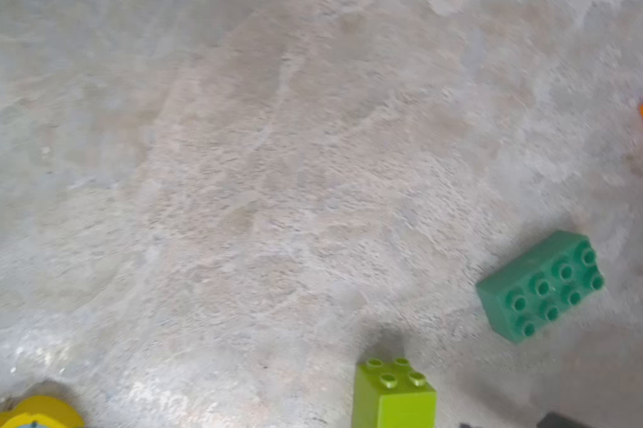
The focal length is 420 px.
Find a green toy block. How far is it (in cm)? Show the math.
Pixel: (551, 277)
Edges: (488, 320), (594, 250)
Size in the image = √((594 - 488)² + (320 - 250)²) = 127 px
True size ≈ 7.1 cm
Depth = focal length · true size / size in the image = 420 · 7.1 / 127 = 23.5 cm
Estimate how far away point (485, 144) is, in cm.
23.0
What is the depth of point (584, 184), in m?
0.25
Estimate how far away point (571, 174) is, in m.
0.24
